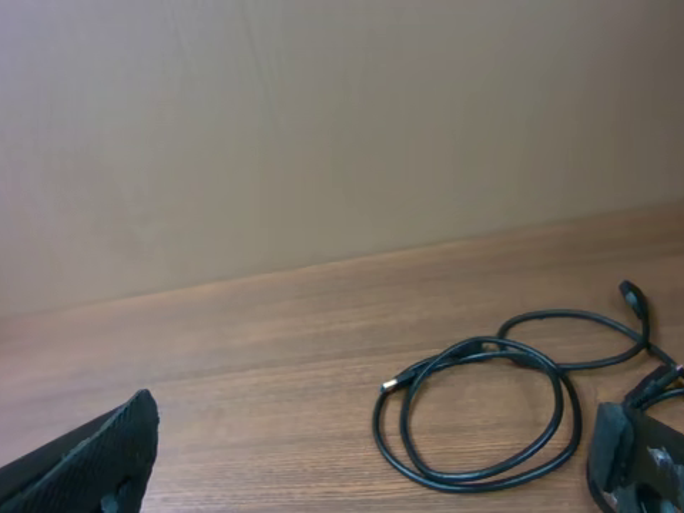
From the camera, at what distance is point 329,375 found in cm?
42.8

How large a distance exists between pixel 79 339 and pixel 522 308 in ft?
1.896

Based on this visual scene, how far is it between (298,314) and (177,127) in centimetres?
30.1

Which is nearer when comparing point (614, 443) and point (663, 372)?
point (614, 443)

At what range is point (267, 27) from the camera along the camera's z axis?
1.816ft

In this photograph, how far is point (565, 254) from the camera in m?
0.504

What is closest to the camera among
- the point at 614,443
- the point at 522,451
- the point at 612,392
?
the point at 614,443

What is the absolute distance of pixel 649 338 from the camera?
0.343 meters

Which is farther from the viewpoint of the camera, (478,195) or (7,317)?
(7,317)

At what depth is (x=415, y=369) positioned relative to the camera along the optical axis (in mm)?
394

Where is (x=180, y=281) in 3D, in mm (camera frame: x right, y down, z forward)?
(-248, 39, 741)

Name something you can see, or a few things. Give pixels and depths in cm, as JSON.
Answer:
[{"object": "round coil", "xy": [479, 478], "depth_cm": 28.4}]

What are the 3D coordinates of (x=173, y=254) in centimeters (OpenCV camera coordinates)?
(-25.2, -0.3, 72.1)

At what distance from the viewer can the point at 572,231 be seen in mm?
549

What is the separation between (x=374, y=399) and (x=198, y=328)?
290 millimetres

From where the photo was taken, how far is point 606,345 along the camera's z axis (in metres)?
0.358

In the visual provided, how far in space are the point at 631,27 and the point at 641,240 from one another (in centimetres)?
23.5

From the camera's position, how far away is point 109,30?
590 mm
